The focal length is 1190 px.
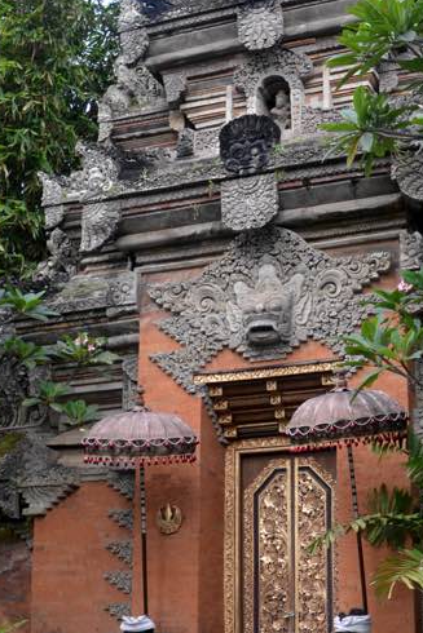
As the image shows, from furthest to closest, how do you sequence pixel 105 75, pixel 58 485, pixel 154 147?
pixel 105 75, pixel 154 147, pixel 58 485

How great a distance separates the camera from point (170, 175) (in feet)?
33.6

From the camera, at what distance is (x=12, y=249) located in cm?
1490

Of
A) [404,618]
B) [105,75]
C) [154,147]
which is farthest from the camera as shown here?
[105,75]

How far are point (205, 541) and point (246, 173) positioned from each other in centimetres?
301

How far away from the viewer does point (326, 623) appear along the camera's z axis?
9.26m

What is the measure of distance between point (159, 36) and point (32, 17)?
4.58 meters

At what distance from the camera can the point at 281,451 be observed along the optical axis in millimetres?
9780

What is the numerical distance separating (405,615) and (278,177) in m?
3.65

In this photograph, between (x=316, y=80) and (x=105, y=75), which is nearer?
(x=316, y=80)

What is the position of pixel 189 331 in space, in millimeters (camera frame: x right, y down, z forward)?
(-179, 127, 9923)

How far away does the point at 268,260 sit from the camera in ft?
32.1

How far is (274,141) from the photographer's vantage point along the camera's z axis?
390 inches

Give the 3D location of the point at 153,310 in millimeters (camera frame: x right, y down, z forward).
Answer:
(-489, -44, 10190)

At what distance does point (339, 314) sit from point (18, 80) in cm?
757

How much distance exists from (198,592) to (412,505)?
6.19 ft

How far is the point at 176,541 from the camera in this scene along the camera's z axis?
942 cm

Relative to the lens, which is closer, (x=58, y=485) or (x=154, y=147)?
(x=58, y=485)

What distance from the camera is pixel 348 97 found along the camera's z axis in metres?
10.9

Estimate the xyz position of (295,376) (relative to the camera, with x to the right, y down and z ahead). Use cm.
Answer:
(67, 48, 942)

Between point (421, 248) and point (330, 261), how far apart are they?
2.41 ft

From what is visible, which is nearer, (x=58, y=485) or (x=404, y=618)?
(x=404, y=618)

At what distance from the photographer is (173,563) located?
9378 millimetres
